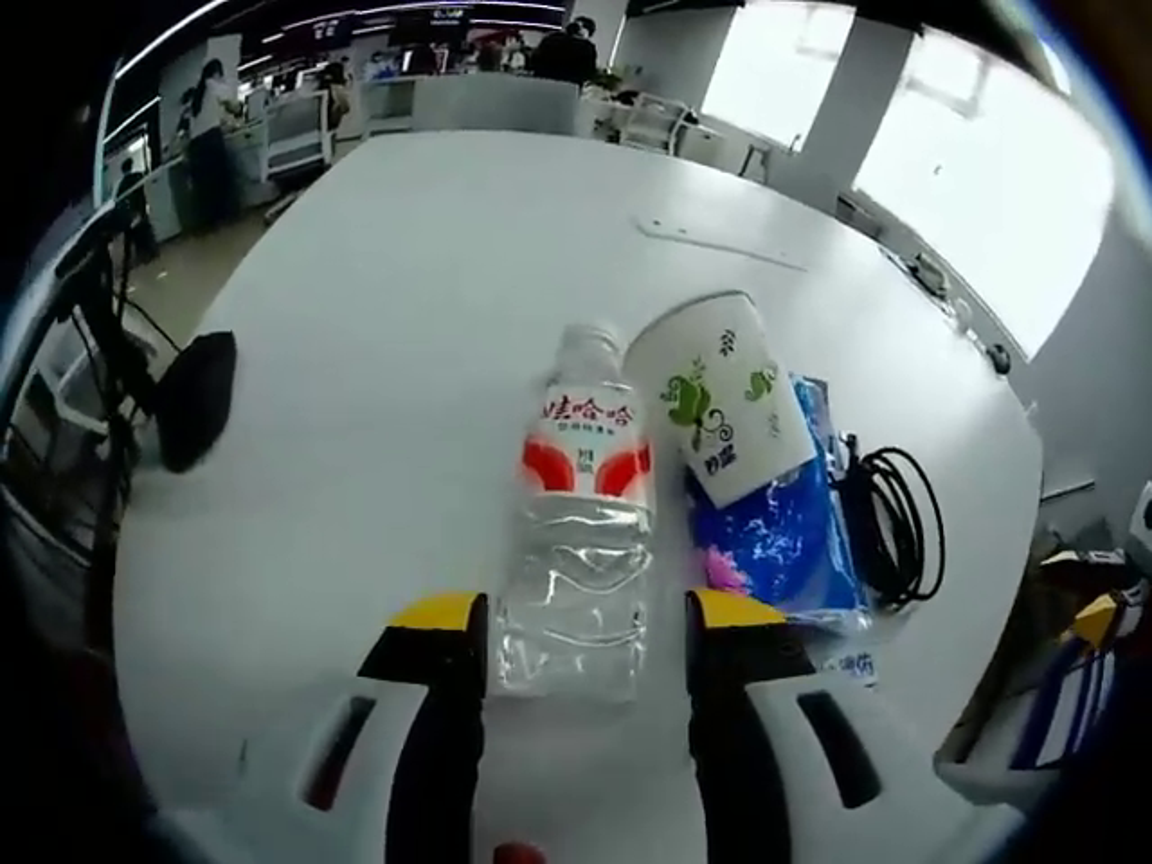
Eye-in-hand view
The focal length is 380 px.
**For a person facing the camera, which one is on their left, the blue packet at <774, 548> or the red-and-white label at <585, 449>? Answer in JSON.**
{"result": "the blue packet"}

**Reading the photo row by row from the bottom, which of the paper cup at <706, 373> or the blue packet at <774, 548> would you reach first? Answer in JSON.**
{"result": "the blue packet"}

**Should a centred tool travel towards or away from the right side of the frame to grab the blue packet at <774, 548>? Answer in JSON.**
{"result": "towards"}

